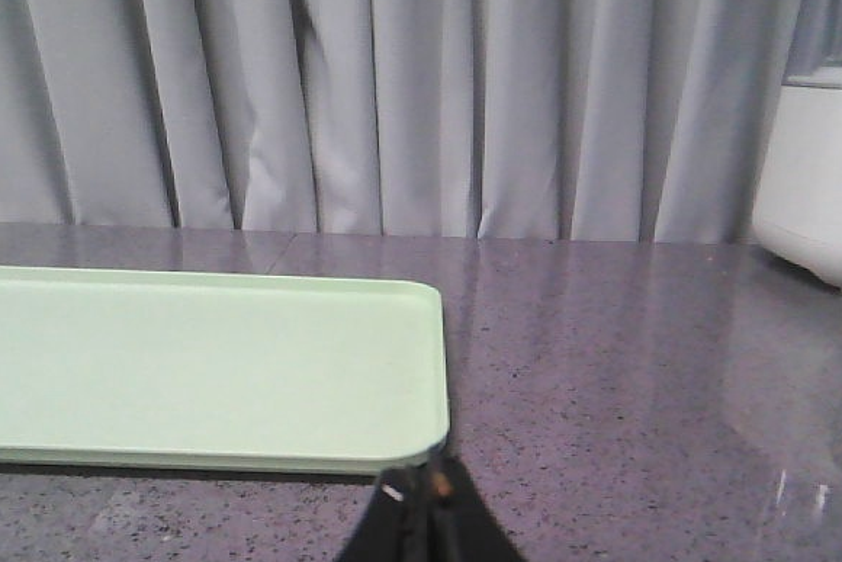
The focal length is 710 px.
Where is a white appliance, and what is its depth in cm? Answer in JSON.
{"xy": [829, 173], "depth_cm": 56.2}
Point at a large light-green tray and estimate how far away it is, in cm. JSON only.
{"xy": [190, 363], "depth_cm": 42.0}
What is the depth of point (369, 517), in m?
0.09
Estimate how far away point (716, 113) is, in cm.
70.2
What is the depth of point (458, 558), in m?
0.08
